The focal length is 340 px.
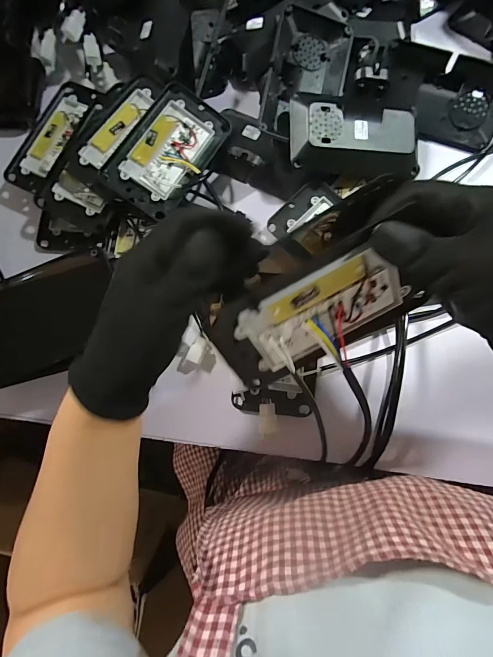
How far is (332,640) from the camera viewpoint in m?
0.178

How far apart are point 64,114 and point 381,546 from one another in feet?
1.843

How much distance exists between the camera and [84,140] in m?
0.400

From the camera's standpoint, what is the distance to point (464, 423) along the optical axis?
0.360m

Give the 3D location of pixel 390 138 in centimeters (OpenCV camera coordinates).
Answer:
(16.4, -21.6, 38.6)

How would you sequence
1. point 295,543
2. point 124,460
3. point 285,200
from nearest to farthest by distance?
point 295,543
point 124,460
point 285,200

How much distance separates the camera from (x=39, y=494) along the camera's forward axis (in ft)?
0.828

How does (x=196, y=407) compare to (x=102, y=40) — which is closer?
(x=196, y=407)

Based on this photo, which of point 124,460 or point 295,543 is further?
point 124,460

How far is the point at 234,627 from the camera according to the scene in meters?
0.190

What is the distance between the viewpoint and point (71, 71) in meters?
0.486

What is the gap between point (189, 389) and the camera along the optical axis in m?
0.379

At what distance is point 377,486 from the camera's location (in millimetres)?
279

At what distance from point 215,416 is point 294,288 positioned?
20.7 centimetres

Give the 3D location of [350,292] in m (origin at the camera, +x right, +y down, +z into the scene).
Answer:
(0.070, -0.024, 0.228)

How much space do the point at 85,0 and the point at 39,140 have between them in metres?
0.192

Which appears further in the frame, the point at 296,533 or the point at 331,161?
the point at 331,161

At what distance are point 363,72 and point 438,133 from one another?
144mm

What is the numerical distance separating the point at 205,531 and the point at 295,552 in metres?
0.093

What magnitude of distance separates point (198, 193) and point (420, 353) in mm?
322

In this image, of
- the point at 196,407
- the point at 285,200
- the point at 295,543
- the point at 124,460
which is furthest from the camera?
the point at 285,200

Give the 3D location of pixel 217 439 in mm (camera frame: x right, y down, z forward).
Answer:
(-32, 121, 365)

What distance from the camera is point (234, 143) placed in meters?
0.422
